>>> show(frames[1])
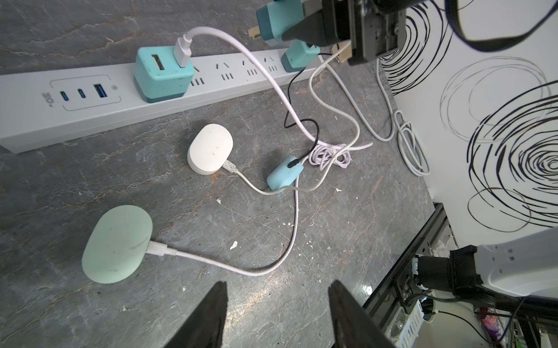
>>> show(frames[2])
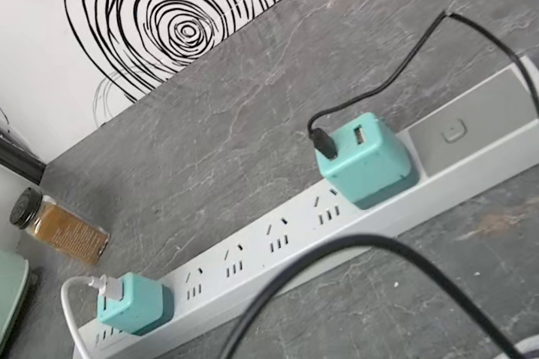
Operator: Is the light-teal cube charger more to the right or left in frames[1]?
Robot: left
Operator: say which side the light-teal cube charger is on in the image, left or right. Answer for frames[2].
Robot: right
